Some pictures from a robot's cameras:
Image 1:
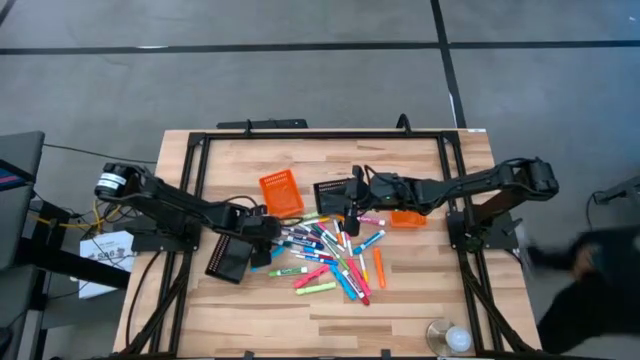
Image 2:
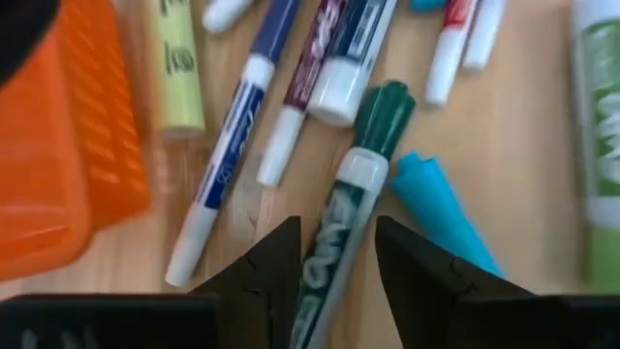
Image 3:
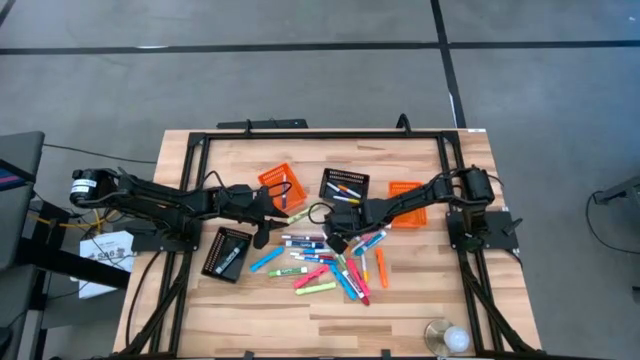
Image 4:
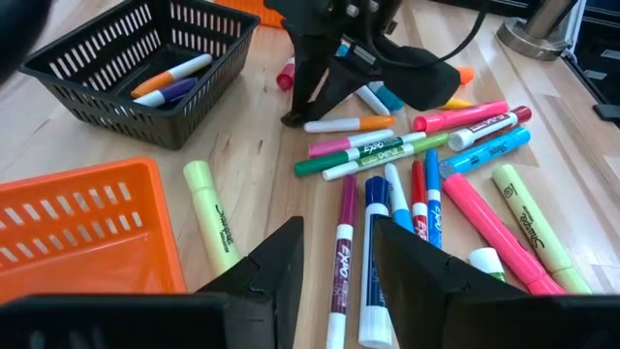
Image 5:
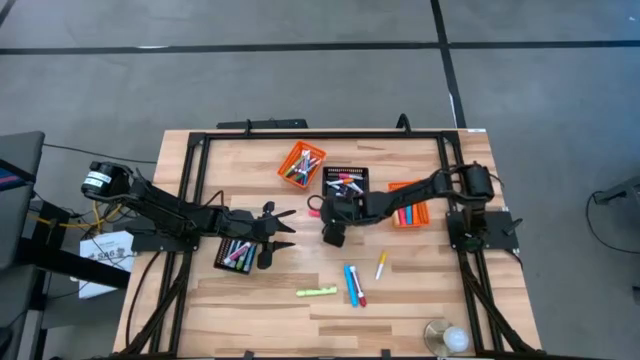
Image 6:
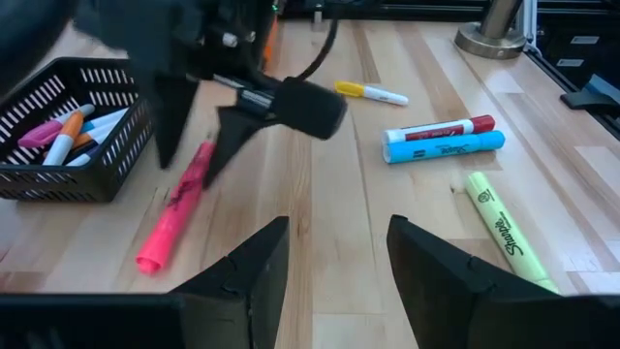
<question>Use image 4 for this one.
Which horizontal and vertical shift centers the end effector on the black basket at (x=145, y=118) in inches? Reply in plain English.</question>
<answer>Move the gripper 4.9 inches left and 0.8 inches up.</answer>
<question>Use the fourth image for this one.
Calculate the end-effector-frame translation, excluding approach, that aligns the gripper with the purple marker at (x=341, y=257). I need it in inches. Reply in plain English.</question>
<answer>Go 0.3 inches right and 2.5 inches down.</answer>
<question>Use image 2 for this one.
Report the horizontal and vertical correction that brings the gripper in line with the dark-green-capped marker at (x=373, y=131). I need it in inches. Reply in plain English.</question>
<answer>Move the gripper 0.5 inches right and 1.3 inches up.</answer>
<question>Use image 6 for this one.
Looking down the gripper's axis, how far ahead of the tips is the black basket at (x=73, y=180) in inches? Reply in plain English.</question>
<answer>Estimated 4.3 inches.</answer>
